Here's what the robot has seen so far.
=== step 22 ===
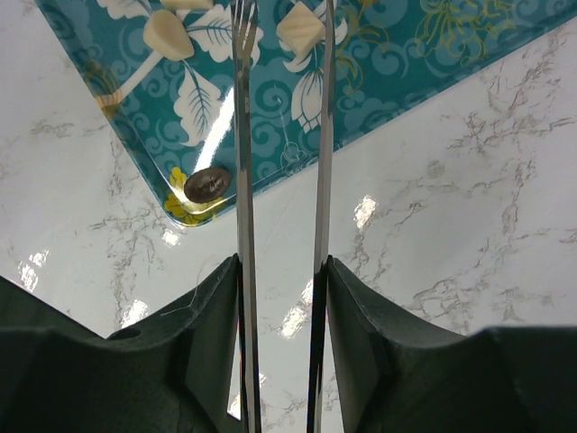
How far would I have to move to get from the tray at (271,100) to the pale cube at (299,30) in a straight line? Roughly 50 millimeters.
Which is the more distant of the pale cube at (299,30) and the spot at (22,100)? The spot at (22,100), I'd say.
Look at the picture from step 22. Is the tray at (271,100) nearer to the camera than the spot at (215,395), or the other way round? The spot at (215,395).
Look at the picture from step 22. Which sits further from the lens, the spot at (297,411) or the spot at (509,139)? The spot at (297,411), I'd say.
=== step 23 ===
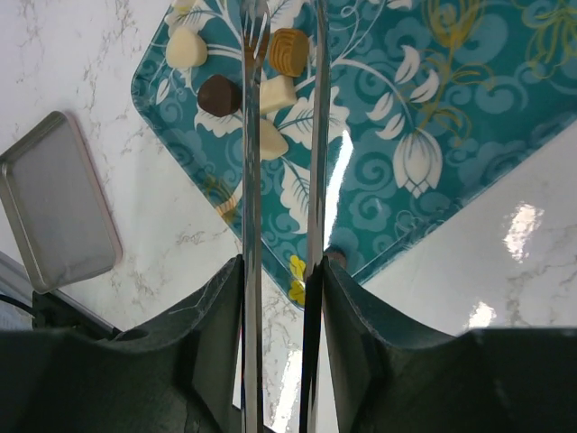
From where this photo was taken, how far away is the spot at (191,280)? Close to 348 millimeters.
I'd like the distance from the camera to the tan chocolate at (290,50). Approximately 229 millimeters.
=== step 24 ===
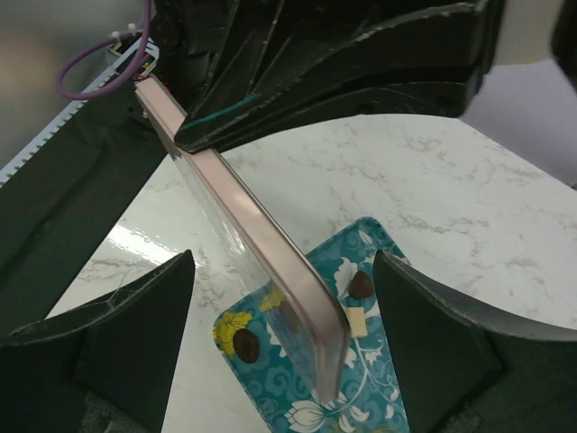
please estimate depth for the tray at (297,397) That's 372 millimeters.
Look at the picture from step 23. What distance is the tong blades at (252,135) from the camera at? Roughly 150 millimeters from the viewpoint.
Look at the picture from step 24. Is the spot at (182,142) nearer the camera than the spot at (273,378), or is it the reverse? Pretty sure it's the spot at (182,142).
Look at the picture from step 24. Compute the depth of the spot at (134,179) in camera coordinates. It's roughly 413 millimeters from the lens.
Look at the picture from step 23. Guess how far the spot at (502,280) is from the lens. Close to 224 millimeters.
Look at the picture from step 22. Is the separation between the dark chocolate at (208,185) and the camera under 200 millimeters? no
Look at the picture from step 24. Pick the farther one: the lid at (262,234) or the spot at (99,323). The farther one is the lid at (262,234).
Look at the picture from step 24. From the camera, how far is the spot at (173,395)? Maybe 342 millimeters.
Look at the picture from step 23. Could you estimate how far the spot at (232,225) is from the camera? The camera is 294 millimeters from the spot at (232,225).
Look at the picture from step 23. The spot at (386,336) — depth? 69 millimeters, roughly.
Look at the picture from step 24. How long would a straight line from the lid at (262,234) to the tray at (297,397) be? That's roughly 307 millimeters.
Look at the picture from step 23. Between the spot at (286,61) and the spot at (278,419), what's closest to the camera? The spot at (286,61) is in front.
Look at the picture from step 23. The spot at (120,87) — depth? It's roughly 346 millimeters from the lens.
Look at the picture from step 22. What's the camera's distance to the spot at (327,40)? That's 238 millimeters.
